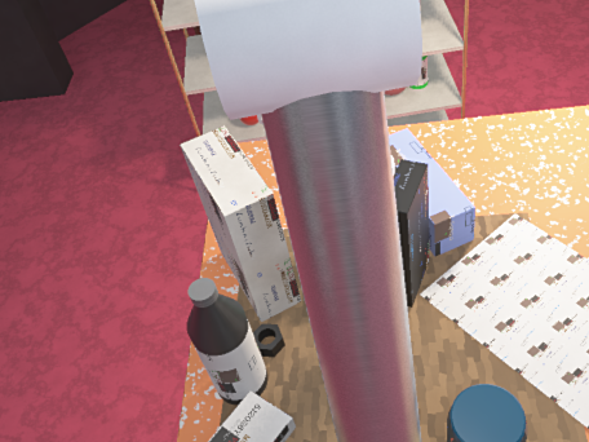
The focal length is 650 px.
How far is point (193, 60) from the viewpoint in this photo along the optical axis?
202.1cm

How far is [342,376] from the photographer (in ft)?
1.34

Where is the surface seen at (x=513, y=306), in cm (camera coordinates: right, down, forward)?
(29.7, 11.7, 87.1)

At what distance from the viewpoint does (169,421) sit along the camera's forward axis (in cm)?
170.8

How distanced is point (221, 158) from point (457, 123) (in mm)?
501

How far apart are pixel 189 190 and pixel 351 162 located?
2004 mm

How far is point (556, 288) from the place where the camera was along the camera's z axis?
2.881 ft

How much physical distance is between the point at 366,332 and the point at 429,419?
461mm

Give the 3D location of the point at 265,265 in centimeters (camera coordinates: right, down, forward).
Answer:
(-3.7, 5.7, 85.1)

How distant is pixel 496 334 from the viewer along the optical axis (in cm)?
84.8

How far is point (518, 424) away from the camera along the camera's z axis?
26.26 inches

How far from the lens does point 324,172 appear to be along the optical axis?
0.31 m

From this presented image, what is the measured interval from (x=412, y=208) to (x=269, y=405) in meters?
0.30

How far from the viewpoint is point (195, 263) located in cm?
205.2
